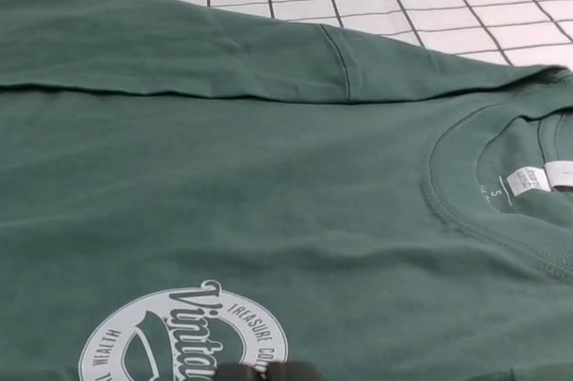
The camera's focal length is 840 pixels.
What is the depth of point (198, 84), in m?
0.512
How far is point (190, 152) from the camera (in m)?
0.446
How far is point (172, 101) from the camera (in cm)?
50.3
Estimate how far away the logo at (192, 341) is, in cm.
32.4
